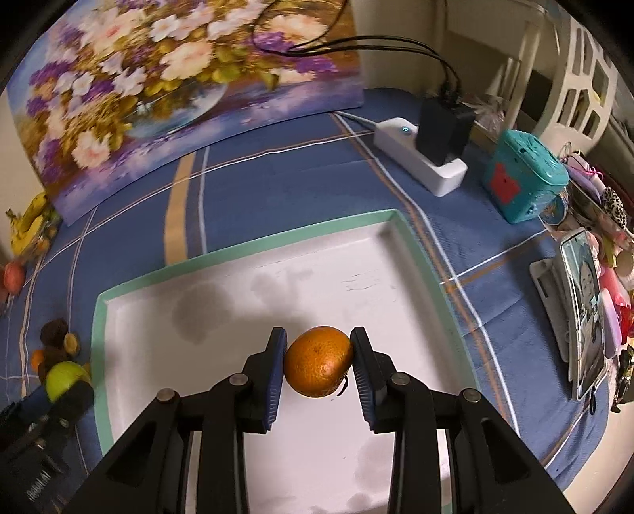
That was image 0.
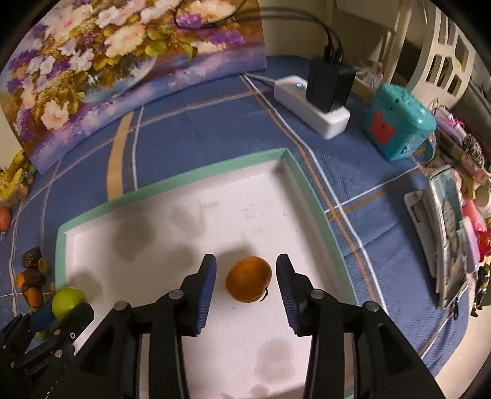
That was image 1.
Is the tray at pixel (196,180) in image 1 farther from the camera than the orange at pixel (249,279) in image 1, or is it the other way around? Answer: The tray
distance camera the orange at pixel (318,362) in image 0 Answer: About 97 mm
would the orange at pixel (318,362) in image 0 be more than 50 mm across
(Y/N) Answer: N
